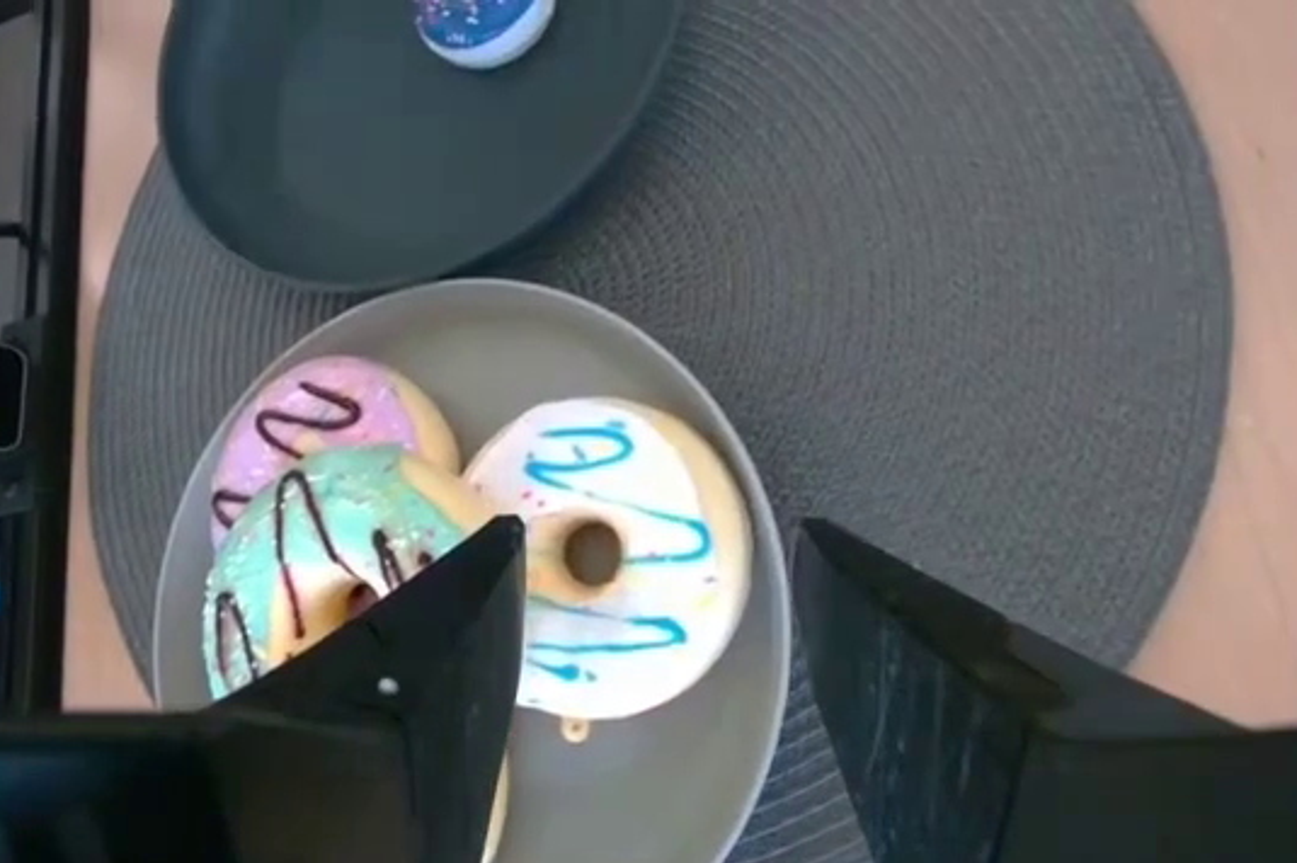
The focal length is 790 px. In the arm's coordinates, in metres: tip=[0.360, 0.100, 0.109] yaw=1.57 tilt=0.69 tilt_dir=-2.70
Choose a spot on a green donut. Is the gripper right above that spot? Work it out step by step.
Green donut: at (335, 566)
Where the gripper would land: (754, 600)
Offset right in the image ~ -0.092 m
Offset up in the image ~ 0.007 m
Image right, in the arm's axes = (cos(yaw), sin(yaw)) = (cos(1.57), sin(1.57)) = (0.001, 1.000)
Image up, in the arm's axes = (-sin(yaw), cos(yaw)) = (-1.000, 0.001)
Move = offset right * image right + offset up * image up = -0.092 * (0.001, 1.000) + 0.007 * (-1.000, 0.001) = (-0.007, -0.092) m
New position = tip + move = (0.360, 0.100) + (-0.007, -0.092) = (0.353, 0.008) m
Distance to move = sqrt((-0.007)**2 + (-0.092)**2) = 0.092 m
Lined up (within 0.02 m)? 0.092 >= 0.02, so no
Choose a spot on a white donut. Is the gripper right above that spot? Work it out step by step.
White donut: at (600, 563)
Where the gripper would land: (754, 600)
Offset right in the image ~ -0.040 m
Offset up in the image ~ 0.010 m
Image right, in the arm's axes = (cos(yaw), sin(yaw)) = (cos(1.57), sin(1.57)) = (0.001, 1.000)
Image up, in the arm's axes = (-sin(yaw), cos(yaw)) = (-1.000, 0.001)
Move = offset right * image right + offset up * image up = -0.040 * (0.001, 1.000) + 0.010 * (-1.000, 0.001) = (-0.010, -0.040) m
New position = tip + move = (0.360, 0.100) + (-0.010, -0.040) = (0.350, 0.060) m
Distance to move = sqrt((-0.010)**2 + (-0.040)**2) = 0.041 m
Lined up (within 0.02 m)? 0.041 >= 0.02, so no
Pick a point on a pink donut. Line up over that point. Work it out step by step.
Pink donut: at (335, 418)
Where the gripper would land: (754, 600)
Offset right in the image ~ -0.114 m
Offset up in the image ~ 0.052 m
Image right, in the arm's axes = (cos(yaw), sin(yaw)) = (cos(1.57), sin(1.57)) = (0.001, 1.000)
Image up, in the arm's axes = (-sin(yaw), cos(yaw)) = (-1.000, 0.001)
Move = offset right * image right + offset up * image up = -0.114 * (0.001, 1.000) + 0.052 * (-1.000, 0.001) = (-0.052, -0.114) m
New position = tip + move = (0.360, 0.100) + (-0.052, -0.114) = (0.308, -0.014) m
Distance to move = sqrt((-0.052)**2 + (-0.114)**2) = 0.125 m
Lined up before moving (within 0.02 m)? 0.125 >= 0.02, so no
